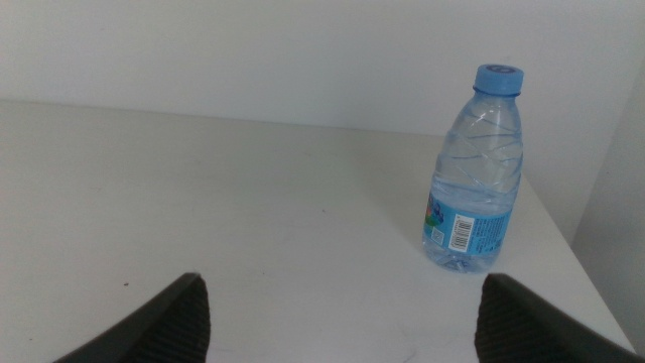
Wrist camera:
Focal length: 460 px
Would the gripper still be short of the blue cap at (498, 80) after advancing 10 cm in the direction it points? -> yes
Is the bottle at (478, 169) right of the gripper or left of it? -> right
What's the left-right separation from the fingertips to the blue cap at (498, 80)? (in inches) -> 4.5 in right
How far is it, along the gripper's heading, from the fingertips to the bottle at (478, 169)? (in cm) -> 22.7 cm
